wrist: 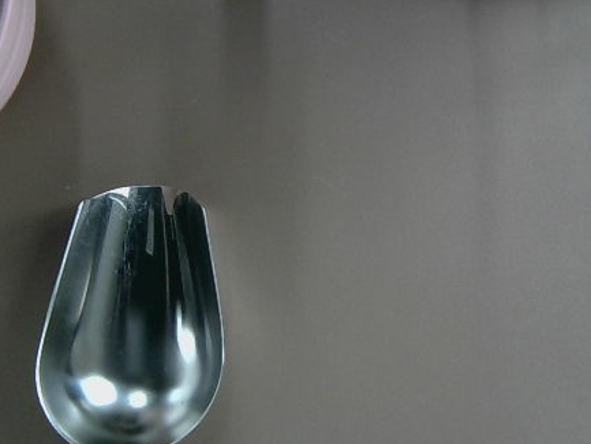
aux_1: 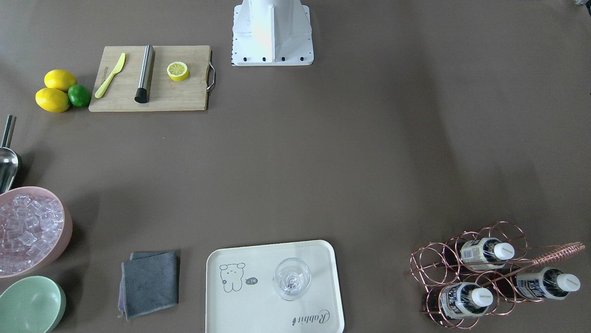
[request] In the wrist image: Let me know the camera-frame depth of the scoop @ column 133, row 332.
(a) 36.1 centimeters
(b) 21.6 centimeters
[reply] a
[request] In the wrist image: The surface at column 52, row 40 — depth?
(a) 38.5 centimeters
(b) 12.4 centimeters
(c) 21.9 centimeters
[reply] a
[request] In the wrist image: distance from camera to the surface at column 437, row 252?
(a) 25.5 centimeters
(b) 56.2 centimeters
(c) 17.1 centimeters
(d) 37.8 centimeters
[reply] d
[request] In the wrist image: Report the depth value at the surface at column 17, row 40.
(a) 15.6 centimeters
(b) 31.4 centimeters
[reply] b
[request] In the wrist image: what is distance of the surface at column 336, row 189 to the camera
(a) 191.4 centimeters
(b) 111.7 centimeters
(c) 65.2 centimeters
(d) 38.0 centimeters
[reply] d
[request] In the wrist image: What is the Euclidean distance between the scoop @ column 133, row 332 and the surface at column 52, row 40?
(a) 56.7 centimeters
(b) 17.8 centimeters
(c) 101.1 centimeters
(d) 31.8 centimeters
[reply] b
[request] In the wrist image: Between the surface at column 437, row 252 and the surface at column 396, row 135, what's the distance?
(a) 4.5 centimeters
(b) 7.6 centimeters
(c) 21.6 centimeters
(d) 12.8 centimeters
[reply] b
